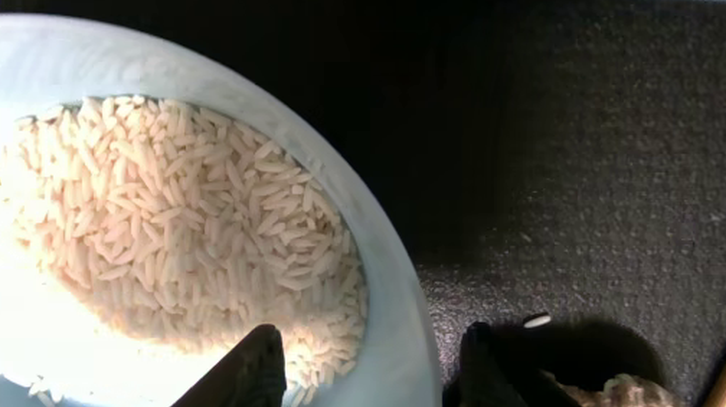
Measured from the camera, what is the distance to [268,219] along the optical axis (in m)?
0.102

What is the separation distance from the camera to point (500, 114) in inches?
4.42

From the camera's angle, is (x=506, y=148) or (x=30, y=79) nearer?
(x=30, y=79)

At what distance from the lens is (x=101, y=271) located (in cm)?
10.6

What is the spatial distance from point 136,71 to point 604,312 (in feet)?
0.406

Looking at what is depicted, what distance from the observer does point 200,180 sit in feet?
0.330

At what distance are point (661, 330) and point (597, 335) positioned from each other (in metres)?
0.017

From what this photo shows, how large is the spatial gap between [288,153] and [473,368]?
56 millimetres

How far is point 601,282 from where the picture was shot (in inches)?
4.72

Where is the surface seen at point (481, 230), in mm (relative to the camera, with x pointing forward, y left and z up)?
(117, -30, -7)

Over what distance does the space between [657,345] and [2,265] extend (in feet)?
0.534

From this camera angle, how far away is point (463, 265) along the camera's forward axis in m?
0.119

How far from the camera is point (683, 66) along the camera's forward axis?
0.110 metres

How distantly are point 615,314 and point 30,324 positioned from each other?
144 mm

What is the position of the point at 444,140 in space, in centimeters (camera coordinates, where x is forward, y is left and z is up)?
(11.3, -2.0, 1.5)

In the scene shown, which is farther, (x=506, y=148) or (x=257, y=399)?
(x=506, y=148)

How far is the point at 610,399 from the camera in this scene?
0.356ft

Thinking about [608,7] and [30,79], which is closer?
[30,79]

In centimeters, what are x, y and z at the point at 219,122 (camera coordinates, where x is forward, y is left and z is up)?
(9.9, 3.0, 1.7)

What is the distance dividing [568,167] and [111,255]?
109 millimetres

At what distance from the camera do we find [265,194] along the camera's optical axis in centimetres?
10.1
